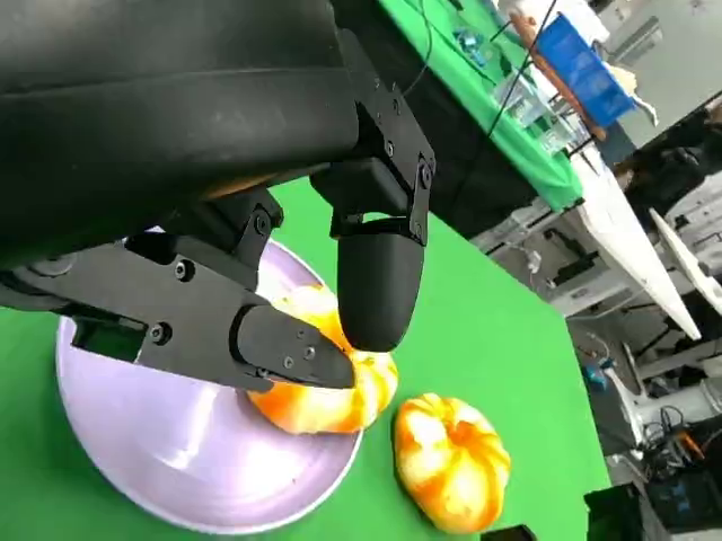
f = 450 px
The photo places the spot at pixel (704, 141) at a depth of two hundred forty-seven centimetres.
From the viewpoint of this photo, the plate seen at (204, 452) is twenty-five centimetres away.
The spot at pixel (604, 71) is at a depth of eighty-five centimetres.
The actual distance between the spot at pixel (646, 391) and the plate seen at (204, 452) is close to three hundred forty-four centimetres.
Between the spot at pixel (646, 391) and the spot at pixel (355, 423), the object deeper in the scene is the spot at pixel (646, 391).
